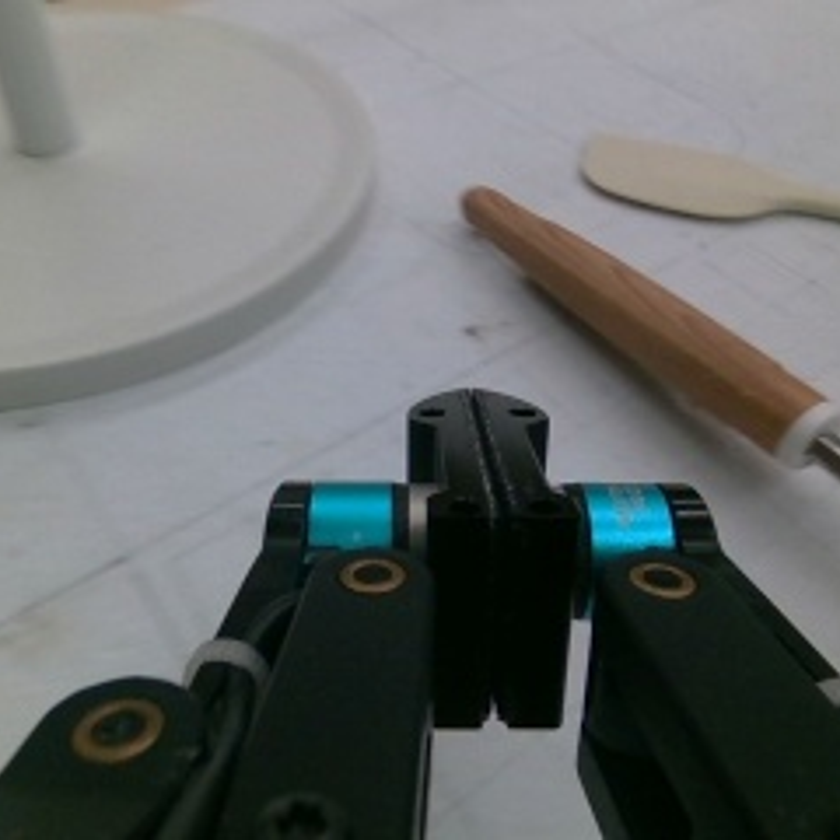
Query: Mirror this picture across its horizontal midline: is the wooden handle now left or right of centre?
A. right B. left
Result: A
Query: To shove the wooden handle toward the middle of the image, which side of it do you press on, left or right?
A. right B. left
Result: A
